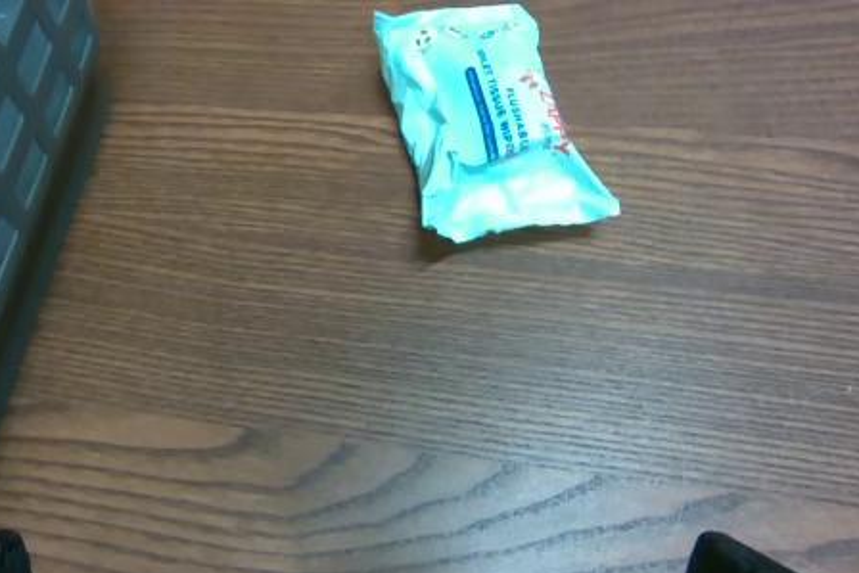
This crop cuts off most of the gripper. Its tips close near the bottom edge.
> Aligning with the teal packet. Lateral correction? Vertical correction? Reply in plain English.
6.3cm to the right and 2.4cm up to line up with the teal packet.
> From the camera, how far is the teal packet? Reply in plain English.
The camera is 25.0cm from the teal packet.
